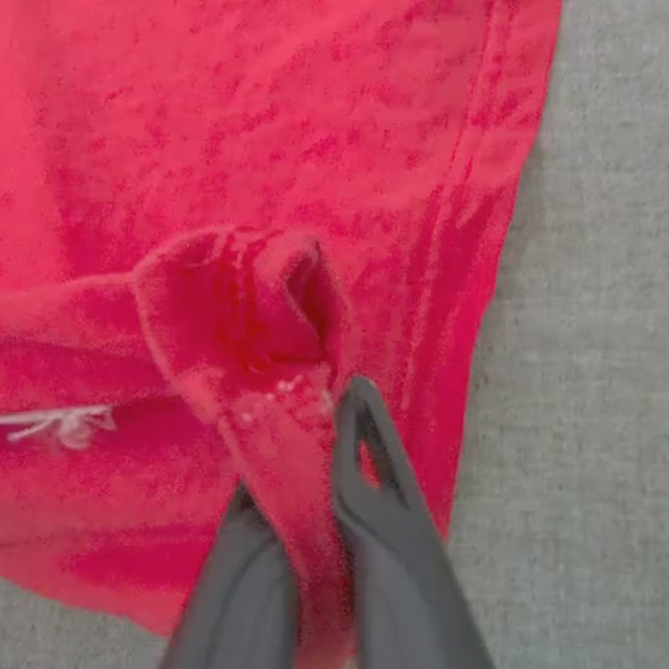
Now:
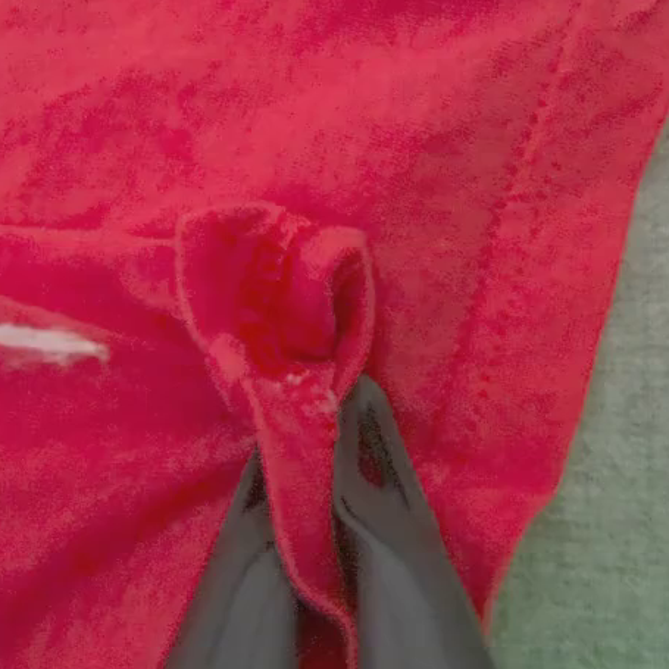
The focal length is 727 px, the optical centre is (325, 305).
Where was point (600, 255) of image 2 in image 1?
[548, 30]
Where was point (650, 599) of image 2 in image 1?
[584, 181]
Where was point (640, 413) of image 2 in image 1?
[574, 101]
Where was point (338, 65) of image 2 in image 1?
out of view
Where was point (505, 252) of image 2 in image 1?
[496, 31]
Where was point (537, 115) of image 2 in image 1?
out of view
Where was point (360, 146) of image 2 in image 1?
out of view
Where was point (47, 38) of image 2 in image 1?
out of view
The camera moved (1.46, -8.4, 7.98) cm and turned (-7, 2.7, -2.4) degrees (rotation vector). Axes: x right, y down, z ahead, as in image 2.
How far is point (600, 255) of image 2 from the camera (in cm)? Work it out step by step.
Same point in image 1: (548, 30)
Lens distortion: small
Without the rotation = (548, 30) rotated by (7, -2.7, 2.4) degrees = (536, -63)
Disparity in y = -63 - 255 = -318 px
Pixels from centre = -63 - 305 = -368 px
Depth = (focal length * move down - pixels from centre * move ahead) / disparity = (727 * (-8.4) - (-368) * 7.98) / (-318) = (-6106.8 - (-2936.64)) / (-318) = -3170.16 / (-318) = 10.0 cm
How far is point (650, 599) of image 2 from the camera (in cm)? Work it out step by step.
Same point in image 1: (584, 181)
Lens distortion: small
Without the rotation = (584, 181) rotated by (7, -2.7, 2.4) degrees = (559, 100)
Disparity in y = 100 - 599 = -499 px
Pixels from centre = 100 - 305 = -205 px
Depth = (focal length * move down - pixels from centre * move ahead) / disparity = (727 * (-8.4) - (-205) * 7.98) / (-499) = (-6106.8 - (-1635.9)) / (-499) = -4470.9 / (-499) = 9.0 cm
